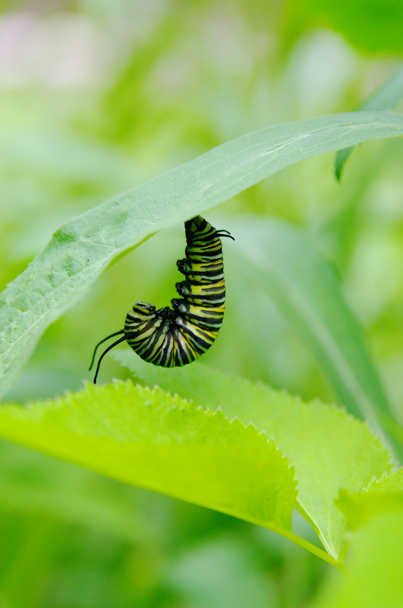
| the surface at column 194, row 427 → the green leaf near column 291, row 429 length | 3 centimetres |
| the surface at column 107, row 241 → the surface at column 363, row 460 length | 6 centimetres |
| the green leaf near column 291, row 429 camera distance | 15 centimetres |
| the surface at column 108, row 239 camera depth | 13 centimetres |
| depth of the surface at column 107, row 241 | 13 centimetres |
| camera-to-surface at column 194, row 427 distance | 12 centimetres |
